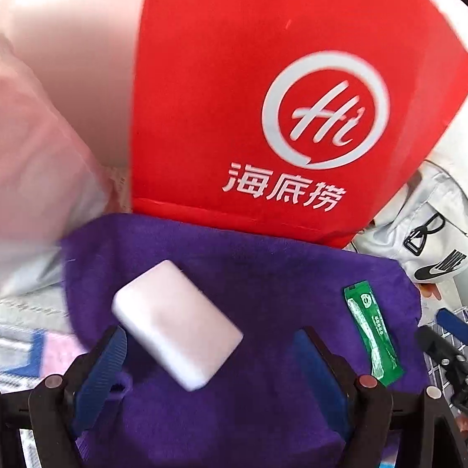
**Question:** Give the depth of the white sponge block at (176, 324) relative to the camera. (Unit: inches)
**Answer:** 6.2 in

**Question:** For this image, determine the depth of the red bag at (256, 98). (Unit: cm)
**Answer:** 11.6 cm

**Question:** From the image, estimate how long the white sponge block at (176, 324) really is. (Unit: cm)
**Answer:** 8.0 cm

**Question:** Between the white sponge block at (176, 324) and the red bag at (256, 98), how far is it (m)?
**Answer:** 0.143 m

